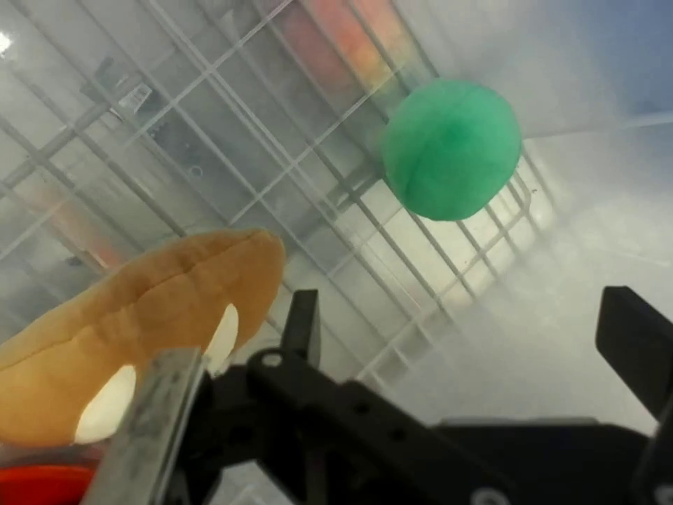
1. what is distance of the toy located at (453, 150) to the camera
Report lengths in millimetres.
226 millimetres
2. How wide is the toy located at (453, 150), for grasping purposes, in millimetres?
65 millimetres
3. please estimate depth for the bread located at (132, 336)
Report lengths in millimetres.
215 millimetres
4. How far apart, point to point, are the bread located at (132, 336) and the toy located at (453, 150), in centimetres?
15.8 centimetres
